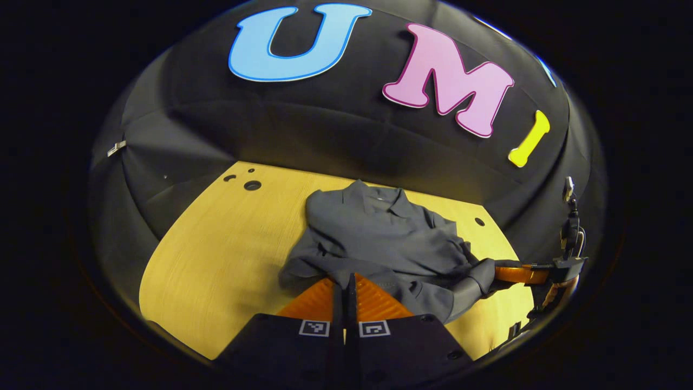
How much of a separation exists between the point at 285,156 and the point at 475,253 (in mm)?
670

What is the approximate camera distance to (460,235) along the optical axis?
0.43 metres

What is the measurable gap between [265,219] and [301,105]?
322 mm

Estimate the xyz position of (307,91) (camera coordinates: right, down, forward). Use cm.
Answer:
(-9.0, -28.6, 32.5)

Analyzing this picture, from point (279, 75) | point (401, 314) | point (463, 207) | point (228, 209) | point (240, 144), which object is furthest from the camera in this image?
point (463, 207)

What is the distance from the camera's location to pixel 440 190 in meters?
0.56

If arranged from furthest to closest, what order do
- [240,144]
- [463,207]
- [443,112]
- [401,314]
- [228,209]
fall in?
[463,207]
[240,144]
[228,209]
[443,112]
[401,314]

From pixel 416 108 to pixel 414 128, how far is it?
0.06 m

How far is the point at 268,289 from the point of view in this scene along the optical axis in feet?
0.77

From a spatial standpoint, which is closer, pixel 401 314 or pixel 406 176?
pixel 401 314

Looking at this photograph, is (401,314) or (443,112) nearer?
(401,314)

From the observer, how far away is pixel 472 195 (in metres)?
0.55

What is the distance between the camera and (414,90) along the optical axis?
296 millimetres

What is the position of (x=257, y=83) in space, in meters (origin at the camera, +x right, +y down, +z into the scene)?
(-0.221, -0.329, 0.297)

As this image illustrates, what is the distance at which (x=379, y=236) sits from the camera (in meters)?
0.35

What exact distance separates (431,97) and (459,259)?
42.3 centimetres

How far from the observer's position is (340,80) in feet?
0.99

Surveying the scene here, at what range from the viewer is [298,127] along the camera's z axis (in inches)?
16.31

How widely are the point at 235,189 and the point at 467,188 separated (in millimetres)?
784

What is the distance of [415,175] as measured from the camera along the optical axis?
0.52 metres

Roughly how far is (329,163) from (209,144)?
46.7cm

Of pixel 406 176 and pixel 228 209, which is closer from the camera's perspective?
pixel 228 209

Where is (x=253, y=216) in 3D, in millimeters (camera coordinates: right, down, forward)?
(-220, 47, 365)
